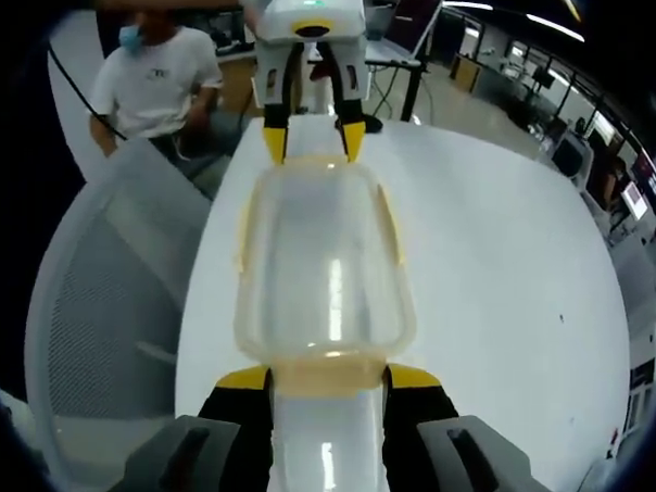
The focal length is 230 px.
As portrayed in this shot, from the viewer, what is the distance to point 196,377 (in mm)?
193

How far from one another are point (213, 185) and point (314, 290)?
2.868 feet

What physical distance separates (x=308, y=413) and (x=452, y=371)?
0.17 meters

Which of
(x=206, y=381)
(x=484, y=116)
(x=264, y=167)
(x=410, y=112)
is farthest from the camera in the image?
(x=484, y=116)

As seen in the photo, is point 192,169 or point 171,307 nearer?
point 171,307

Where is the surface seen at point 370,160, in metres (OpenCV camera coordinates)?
(0.077, -0.154, 0.388)

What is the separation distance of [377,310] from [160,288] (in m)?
0.26

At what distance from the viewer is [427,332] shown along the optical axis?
0.23 meters

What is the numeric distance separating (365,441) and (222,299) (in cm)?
22.5

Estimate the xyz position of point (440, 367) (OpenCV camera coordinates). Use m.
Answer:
(0.128, 0.135, 0.211)

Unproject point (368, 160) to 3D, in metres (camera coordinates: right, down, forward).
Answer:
(0.073, -0.154, 0.388)

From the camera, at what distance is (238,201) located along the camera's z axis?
1.066 feet

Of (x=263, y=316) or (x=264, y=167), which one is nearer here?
(x=263, y=316)

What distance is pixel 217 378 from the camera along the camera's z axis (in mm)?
196

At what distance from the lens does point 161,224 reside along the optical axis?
0.25 meters

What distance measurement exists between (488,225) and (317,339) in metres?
0.34

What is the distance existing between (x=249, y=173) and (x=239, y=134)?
614 millimetres

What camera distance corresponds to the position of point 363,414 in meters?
0.18

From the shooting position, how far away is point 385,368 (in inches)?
4.00

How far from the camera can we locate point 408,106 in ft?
2.16

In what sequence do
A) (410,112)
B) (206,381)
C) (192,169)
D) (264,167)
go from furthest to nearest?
1. (192,169)
2. (410,112)
3. (264,167)
4. (206,381)

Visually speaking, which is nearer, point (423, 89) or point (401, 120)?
point (401, 120)

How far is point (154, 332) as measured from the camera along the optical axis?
205 mm
